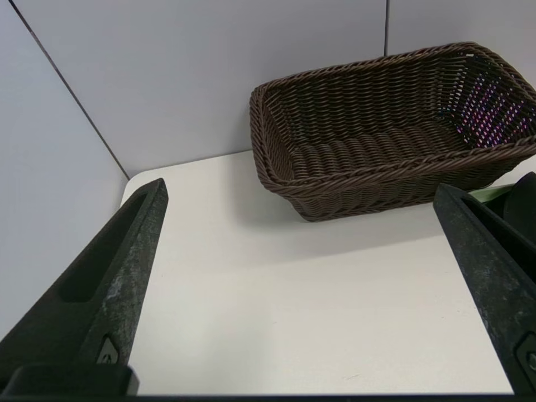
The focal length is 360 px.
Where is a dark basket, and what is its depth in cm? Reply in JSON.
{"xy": [401, 167], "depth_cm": 33.8}
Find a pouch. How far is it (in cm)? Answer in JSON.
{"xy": [535, 207], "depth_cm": 35.0}
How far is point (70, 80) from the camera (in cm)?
45.2
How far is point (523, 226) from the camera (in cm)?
34.4
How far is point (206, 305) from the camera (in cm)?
39.1
